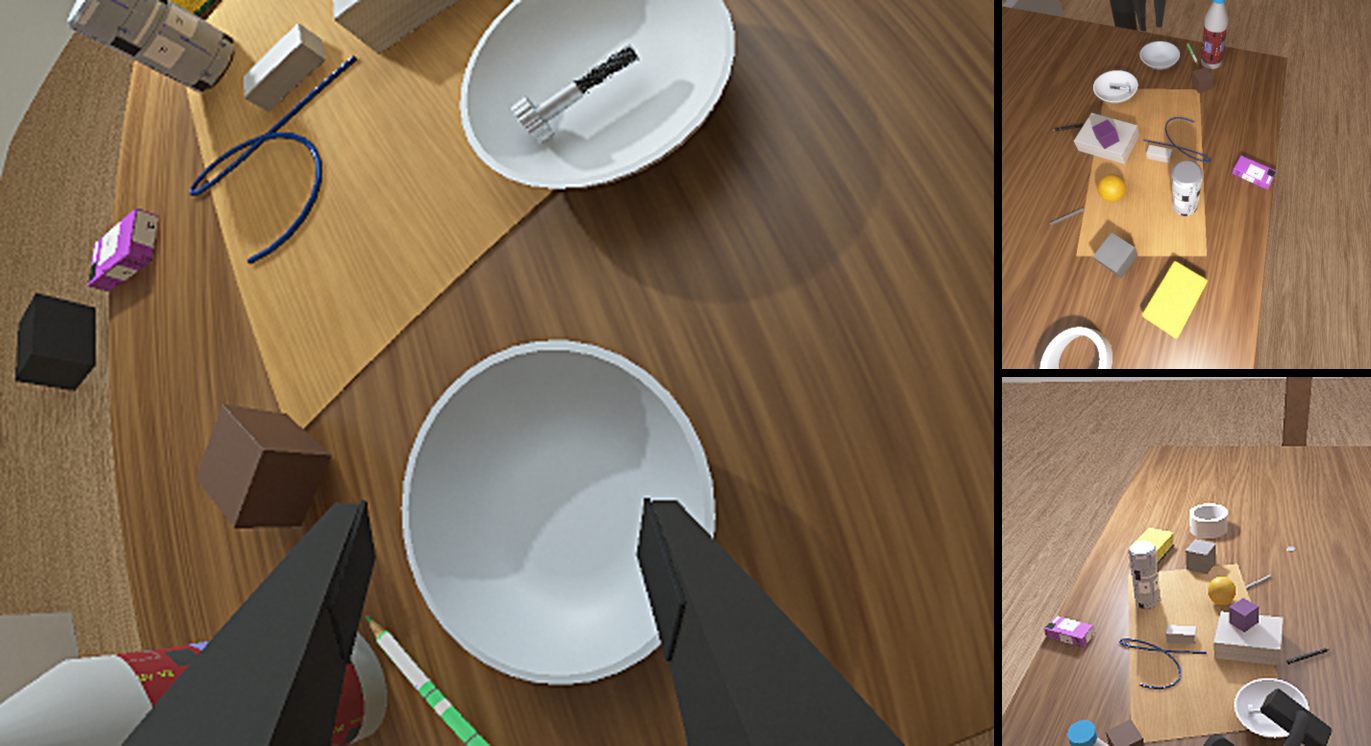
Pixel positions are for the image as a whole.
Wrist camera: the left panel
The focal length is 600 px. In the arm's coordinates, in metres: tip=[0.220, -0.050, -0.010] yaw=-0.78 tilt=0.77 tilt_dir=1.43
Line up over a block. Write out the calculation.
Block: at (262, 469)
Where the gripper would land if lowered vertically: (637, 511)
Error right in the image ~ -0.148 m
Error up in the image ~ 0.015 m
Image right, in the arm's axes = (cos(yaw), sin(yaw)) = (cos(-0.78), sin(-0.78)) = (0.711, -0.703)
Image up, in the arm's axes = (-sin(yaw), cos(yaw)) = (0.703, 0.711)
Move = error right * image right + error up * image up = -0.148 * (0.711, -0.703) + 0.015 * (0.703, 0.711) = (-0.095, 0.115) m
Goal = tip + move = (0.220, -0.050) + (-0.095, 0.115) = (0.125, 0.065) m
Distance to move = sqrt((-0.095)**2 + 0.115**2) = 0.149 m
Lined up before the move (within 0.02 m)? 0.149 >= 0.02, so no
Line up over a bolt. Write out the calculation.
Bolt: at (568, 94)
Where the gripper would land if lowered vertically: (637, 511)
Error right in the image ~ -0.013 m
Error up in the image ~ 0.152 m
Image right, in the arm's axes = (cos(yaw), sin(yaw)) = (cos(-0.78), sin(-0.78)) = (0.711, -0.703)
Image up, in the arm's axes = (-sin(yaw), cos(yaw)) = (0.703, 0.711)
Move = error right * image right + error up * image up = -0.013 * (0.711, -0.703) + 0.152 * (0.703, 0.711) = (0.098, 0.117) m
Goal = tip + move = (0.220, -0.050) + (0.098, 0.117) = (0.318, 0.067) m
Distance to move = sqrt(0.098**2 + 0.117**2) = 0.153 m
Lined up before the move (within 0.02 m)? 0.153 >= 0.02, so no
